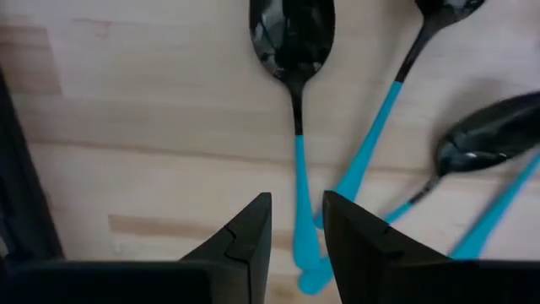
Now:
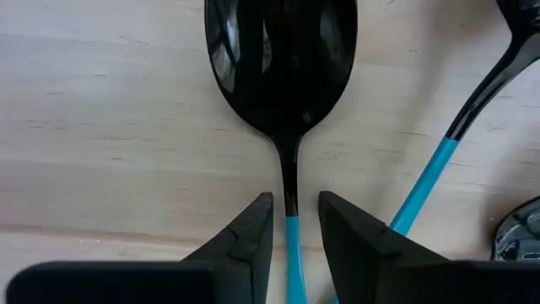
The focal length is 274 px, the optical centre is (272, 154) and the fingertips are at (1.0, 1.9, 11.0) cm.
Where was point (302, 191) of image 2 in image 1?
[306, 120]
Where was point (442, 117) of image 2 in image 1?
[394, 68]
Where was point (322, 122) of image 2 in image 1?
[318, 74]
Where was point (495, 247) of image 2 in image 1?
[437, 159]
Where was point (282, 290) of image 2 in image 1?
[293, 198]
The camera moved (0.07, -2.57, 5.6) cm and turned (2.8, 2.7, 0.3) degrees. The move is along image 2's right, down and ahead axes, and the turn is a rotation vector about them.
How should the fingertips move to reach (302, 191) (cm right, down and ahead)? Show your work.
In image 1: (306, 120)
Lens distortion: small
Corrected for the turn = (306, 120) rotated by (-2.8, -2.7, -0.3) degrees = (293, 134)
Disparity in y = 134 − 191 = -57 px
Pixels from centre = 134 − 154 = -20 px
Depth = (focal length × move down − pixels from centre × move ahead) ÷ disparity = (274 × (-2.57) − (-20) × 5.6) ÷ (-57) = (-704.18 − (-112)) ÷ (-57) = -592.18 ÷ (-57) = 10.4 cm
Right of the camera = (x − centre x) × depth ÷ focal length = (302 − 272) × 10.4 ÷ 274 = 1.1 cm
Down from the camera = (y − centre y) × depth ÷ focal length = (191 − 154) × 10.4 ÷ 274 = 1.4 cm
From the fingertips = (right, down, depth) − fingertips = (1.1, 1.4, 10.4) − (1.0, 1.9, 11.0) = (0.1, -0.5, -0.6) cm
If I closed now, would that point be between the fingertips? yes
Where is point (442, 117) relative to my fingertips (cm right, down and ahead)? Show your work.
In image 1: (394, 68)
Lens distortion: small
Corrected for the turn = (394, 68) rotated by (-2.8, -2.7, -0.3) degrees = (377, 83)
Disparity in x = 377 − 442 = -65 px
Pixels from centre = 377 − 272 = 105 px
Depth = (focal length × move right − pixels from centre × move ahead) ÷ disparity = (274 × 0.07 − 105 × 5.6) ÷ (-65) = (19.18 − 588) ÷ (-65) = -568.82 ÷ (-65) = 8.8 cm
Right of the camera = (x − centre x) × depth ÷ focal length = (442 − 272) × 8.8 ÷ 274 = 5.5 cm
Down from the camera = (y − centre y) × depth ÷ focal length = (117 − 154) × 8.8 ÷ 274 = -1.2 cm
From the fingertips = (right, down, depth) − fingertips = (5.5, -1.2, 8.8) − (1.0, 1.9, 11.0) = (4.5, -3.1, -2.2) cm
If I closed now, would that point be between the fingertips? no
